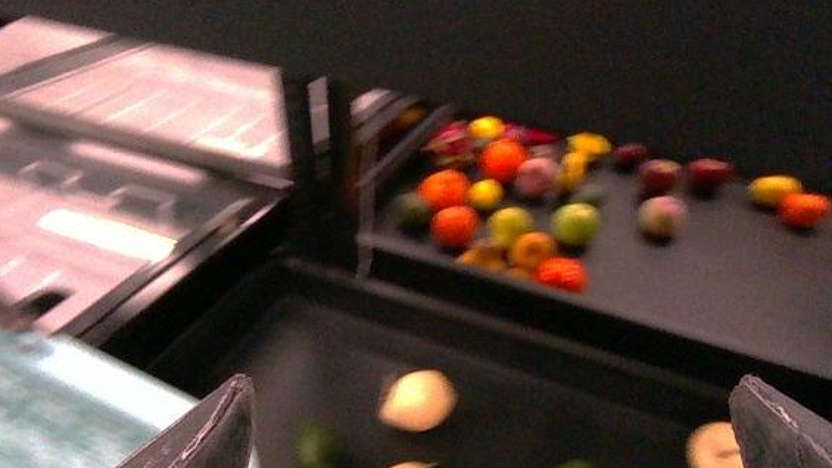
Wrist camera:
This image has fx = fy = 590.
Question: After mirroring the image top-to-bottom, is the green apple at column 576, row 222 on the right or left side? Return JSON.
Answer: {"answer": "right"}

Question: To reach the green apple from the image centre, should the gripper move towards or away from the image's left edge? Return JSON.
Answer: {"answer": "away from"}

